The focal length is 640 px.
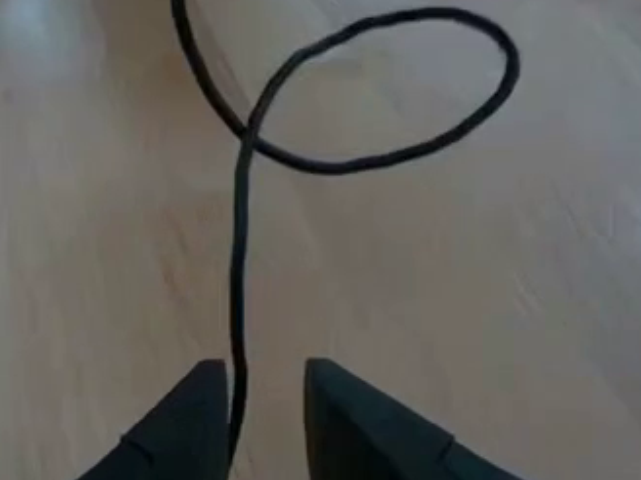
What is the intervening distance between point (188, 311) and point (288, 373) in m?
0.032

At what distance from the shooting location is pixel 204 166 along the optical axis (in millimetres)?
199

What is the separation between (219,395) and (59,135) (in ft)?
0.516

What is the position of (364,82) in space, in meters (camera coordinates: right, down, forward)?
(0.014, -0.053, 0.226)

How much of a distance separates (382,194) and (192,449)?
12.9cm

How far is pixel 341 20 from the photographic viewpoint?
25.5 cm

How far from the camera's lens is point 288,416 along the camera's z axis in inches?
5.53

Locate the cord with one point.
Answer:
[376, 90]

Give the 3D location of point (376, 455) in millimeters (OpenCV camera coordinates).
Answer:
(6, 24, 73)

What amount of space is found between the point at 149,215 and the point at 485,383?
102 mm

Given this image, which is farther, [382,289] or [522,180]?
[522,180]

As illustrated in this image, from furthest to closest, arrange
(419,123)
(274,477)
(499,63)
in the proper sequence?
1. (499,63)
2. (419,123)
3. (274,477)

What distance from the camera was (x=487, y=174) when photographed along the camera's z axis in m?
0.193

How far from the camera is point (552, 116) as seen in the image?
211mm

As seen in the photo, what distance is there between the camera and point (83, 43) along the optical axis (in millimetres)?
253

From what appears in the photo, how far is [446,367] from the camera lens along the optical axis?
14.9cm

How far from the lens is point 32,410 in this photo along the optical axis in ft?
0.458

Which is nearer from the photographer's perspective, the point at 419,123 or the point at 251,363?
the point at 251,363
